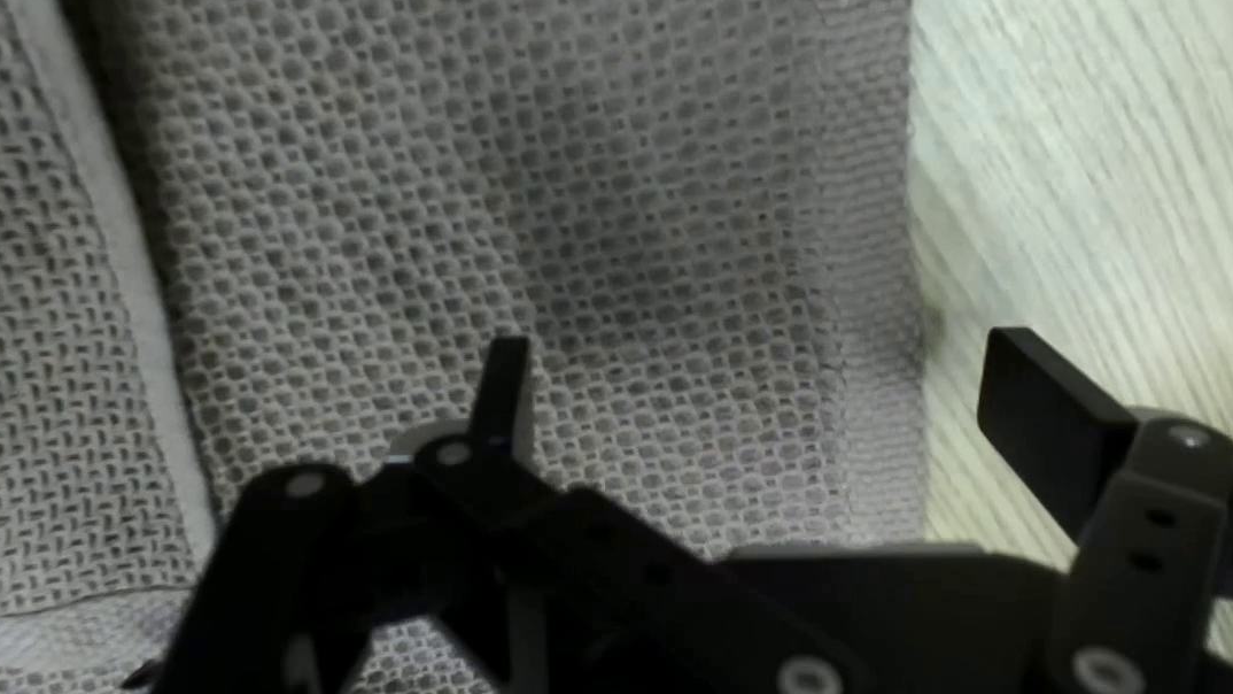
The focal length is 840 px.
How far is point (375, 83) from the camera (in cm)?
15.5
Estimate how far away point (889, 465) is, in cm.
18.1
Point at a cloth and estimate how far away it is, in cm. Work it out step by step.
Location: (503, 94)
Endpoints: (141, 210), (905, 210)
Size in the image = 905 − 141 = 764 px
Actual size ≈ 14.8 cm
Depth = focal length × actual size ÷ size in the image = 840 × 14.8 ÷ 764 = 16.3 cm
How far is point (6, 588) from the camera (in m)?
0.192
